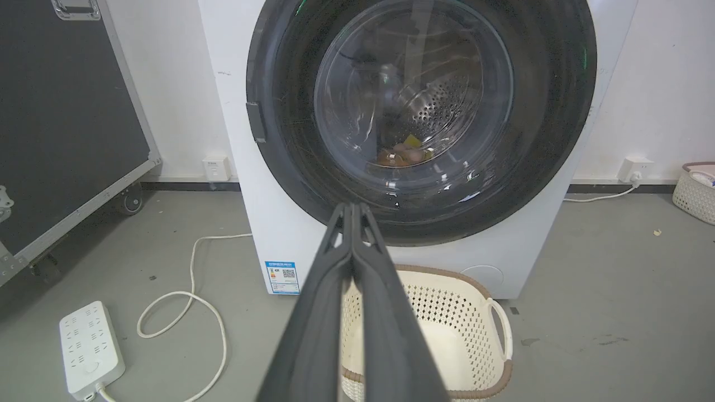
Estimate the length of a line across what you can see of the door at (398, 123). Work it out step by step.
Physical span ≈ 48.9 cm
Edge pixels: (250, 123), (584, 123)
Span in the image = 584 − 250 = 334 px
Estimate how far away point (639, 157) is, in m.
1.020
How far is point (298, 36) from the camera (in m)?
0.370
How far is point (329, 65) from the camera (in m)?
0.419
